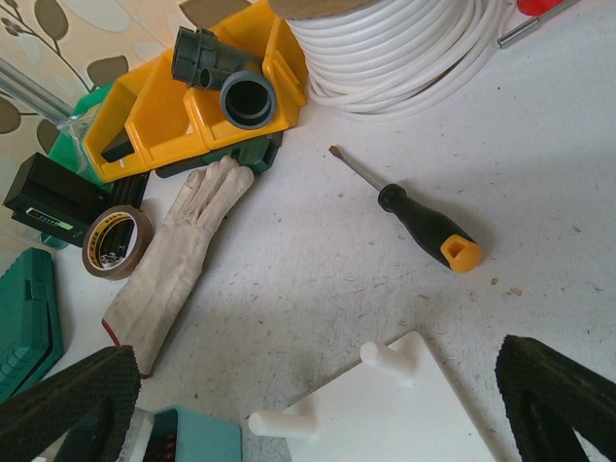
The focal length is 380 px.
Operator: Would you say the spot at (265,137) sits under 30 cm away from the camera? Write 1 for yes and 0 for no.
Robot: 0
Operator: What distance is there between the counter at (319,261) and the white peg plate at (387,421)? Tell me briefly.
Robot: Roughly 14.1 cm.
Operator: Tell me which of the white peg plate at (387,421) and the counter at (319,261) sits nearer to the lens. Tell me briefly.
Robot: It's the white peg plate.
Operator: How far would I have to move to get from the spot at (253,350) to the spot at (116,398) in a straight line? Tell me briefly.
Robot: Around 25.6 cm, point to point.
Operator: How far away does the spot at (253,350) sit from the point where this was shot? Tell me briefly.
Robot: Close to 33.3 cm.
